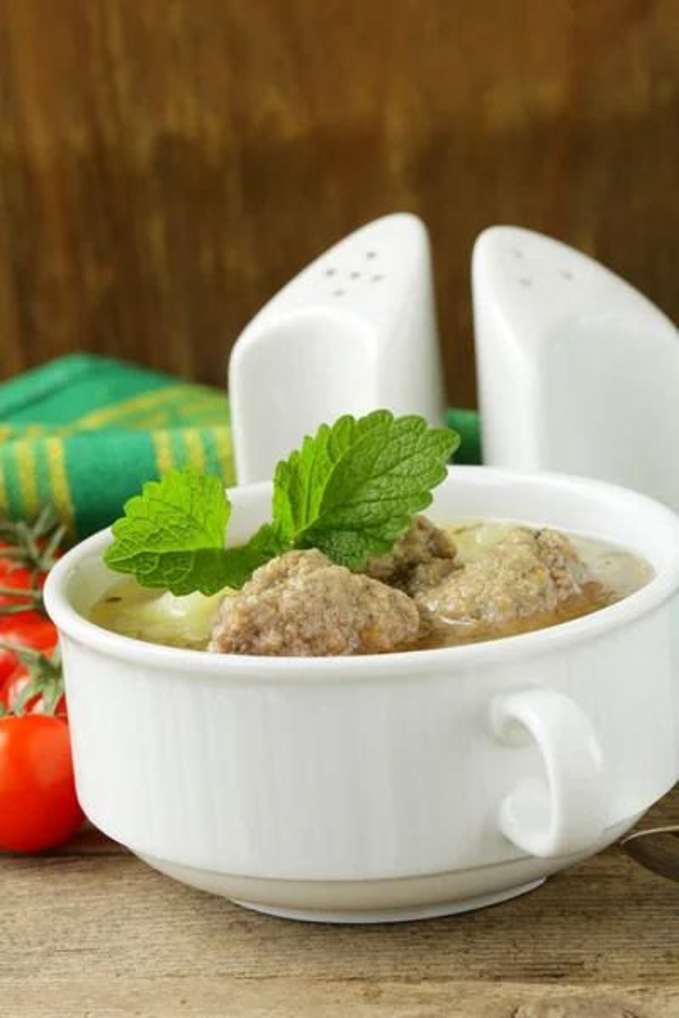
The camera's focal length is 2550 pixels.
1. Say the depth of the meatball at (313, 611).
Approximately 43.4 centimetres.
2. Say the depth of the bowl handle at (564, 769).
Approximately 41.2 centimetres.
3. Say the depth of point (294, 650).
Approximately 43.3 centimetres.
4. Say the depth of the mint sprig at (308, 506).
Approximately 47.4 centimetres.
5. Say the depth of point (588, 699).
Approximately 43.0 centimetres.
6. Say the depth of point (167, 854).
Approximately 43.9 centimetres.
